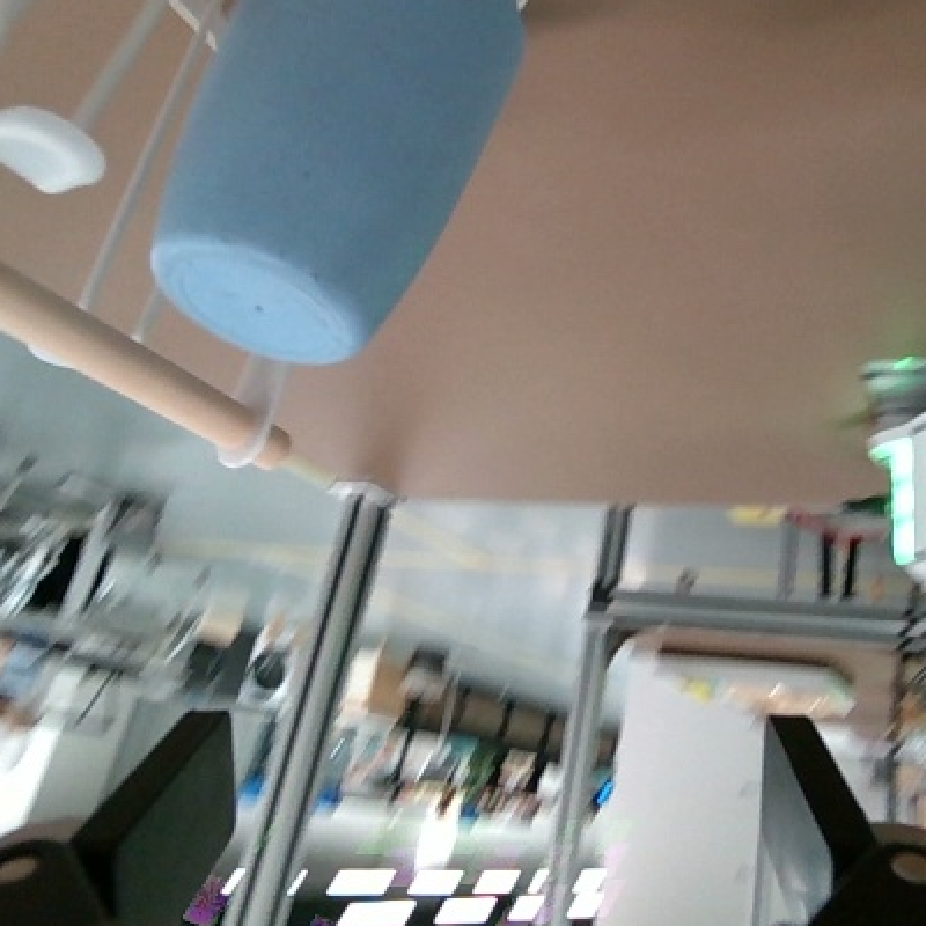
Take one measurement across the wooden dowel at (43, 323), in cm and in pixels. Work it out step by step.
Real size ~ 1.3 cm
Opposite edges: (29, 348), (58, 298)
Size in pixels = sqrt((58 - 29)**2 + (348 - 298)**2) = 58 px
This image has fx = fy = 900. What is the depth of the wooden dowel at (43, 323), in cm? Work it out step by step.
Depth = focal length * real size / size in pixels = 900 * 1.3 / 58 = 20.2 cm
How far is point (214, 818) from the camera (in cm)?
14.2
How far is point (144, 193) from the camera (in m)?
0.468
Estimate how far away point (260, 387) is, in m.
0.266
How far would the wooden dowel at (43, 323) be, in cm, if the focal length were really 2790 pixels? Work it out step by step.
Depth = focal length * real size / size in pixels = 2790 * 1.3 / 58 = 62.5 cm
